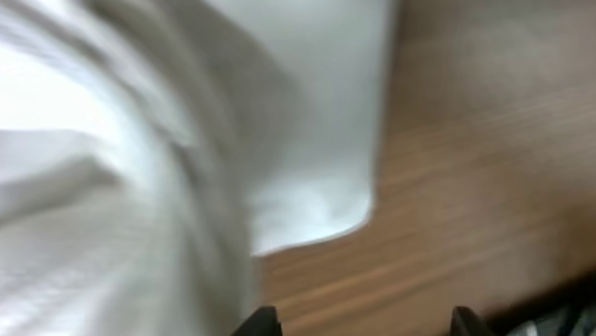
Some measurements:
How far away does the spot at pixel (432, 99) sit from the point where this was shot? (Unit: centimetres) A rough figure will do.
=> 21 centimetres
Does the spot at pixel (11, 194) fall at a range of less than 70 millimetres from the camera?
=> no
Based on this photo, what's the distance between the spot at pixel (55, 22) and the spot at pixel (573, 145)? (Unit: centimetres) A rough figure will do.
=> 26 centimetres
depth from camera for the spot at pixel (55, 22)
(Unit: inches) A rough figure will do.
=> 5 inches
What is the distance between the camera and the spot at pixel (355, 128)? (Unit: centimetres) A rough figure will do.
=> 19 centimetres
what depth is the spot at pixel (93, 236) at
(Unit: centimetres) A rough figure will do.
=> 17 centimetres
